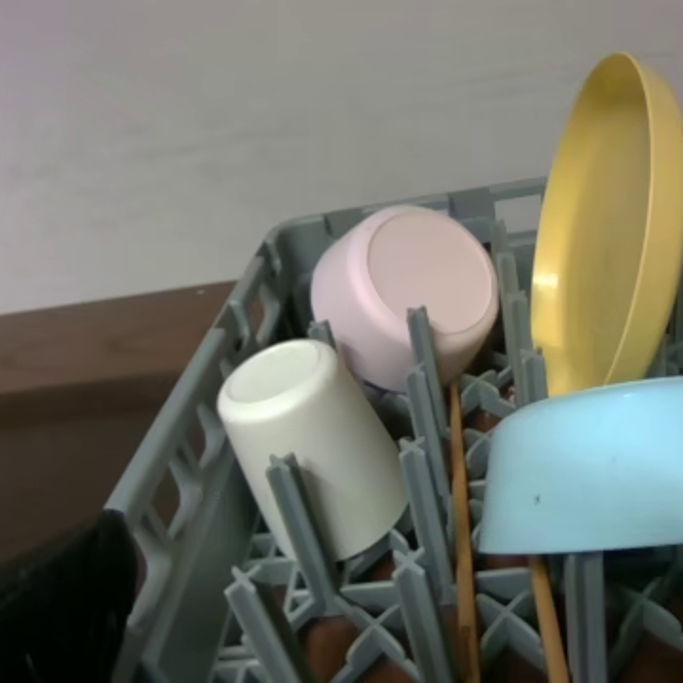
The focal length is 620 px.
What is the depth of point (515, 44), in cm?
52.0
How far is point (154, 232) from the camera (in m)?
0.61
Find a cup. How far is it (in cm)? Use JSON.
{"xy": [293, 408], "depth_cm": 25.1}
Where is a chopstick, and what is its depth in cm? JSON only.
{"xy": [465, 589], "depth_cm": 25.6}
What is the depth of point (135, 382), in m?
0.48
